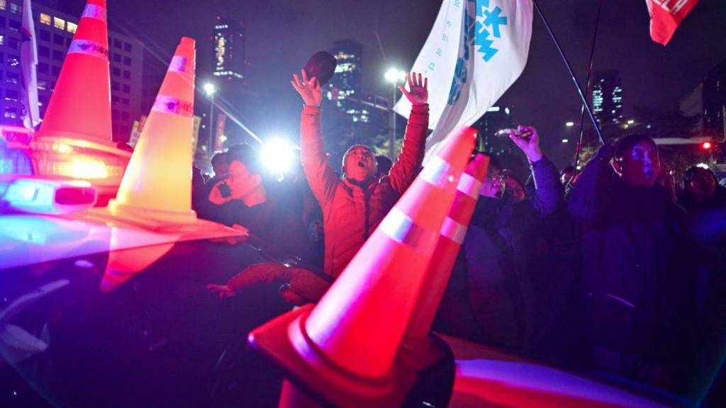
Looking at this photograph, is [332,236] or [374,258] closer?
[374,258]

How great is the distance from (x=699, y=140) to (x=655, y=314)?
19.4 metres

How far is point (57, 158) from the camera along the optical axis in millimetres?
2682

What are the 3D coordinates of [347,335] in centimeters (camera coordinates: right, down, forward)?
(-5, 39, 126)

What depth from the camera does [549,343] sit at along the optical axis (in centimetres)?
376

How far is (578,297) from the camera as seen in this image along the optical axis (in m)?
3.71

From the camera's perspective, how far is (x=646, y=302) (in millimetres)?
2588

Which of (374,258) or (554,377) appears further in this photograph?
(554,377)

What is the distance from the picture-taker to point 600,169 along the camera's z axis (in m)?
2.83

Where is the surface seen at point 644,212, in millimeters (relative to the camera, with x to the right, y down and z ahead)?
(1794, 56, 2678)

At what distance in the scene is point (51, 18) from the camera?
62.2 meters

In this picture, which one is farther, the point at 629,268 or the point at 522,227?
the point at 522,227

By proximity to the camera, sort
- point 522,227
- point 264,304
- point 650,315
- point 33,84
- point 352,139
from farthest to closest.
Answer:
point 352,139, point 33,84, point 522,227, point 650,315, point 264,304

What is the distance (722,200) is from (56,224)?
16.5ft

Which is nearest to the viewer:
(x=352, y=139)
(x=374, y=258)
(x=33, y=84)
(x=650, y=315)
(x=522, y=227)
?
(x=374, y=258)

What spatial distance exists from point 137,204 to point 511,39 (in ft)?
11.9

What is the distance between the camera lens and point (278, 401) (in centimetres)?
133

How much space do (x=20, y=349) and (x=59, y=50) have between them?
84.4m

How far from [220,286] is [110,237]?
0.56m

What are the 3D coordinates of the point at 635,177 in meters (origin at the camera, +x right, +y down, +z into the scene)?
(1.80, -0.18, 2.79)

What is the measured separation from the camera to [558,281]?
3902 mm

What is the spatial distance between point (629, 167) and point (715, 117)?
1897 inches

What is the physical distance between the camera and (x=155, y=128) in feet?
8.39
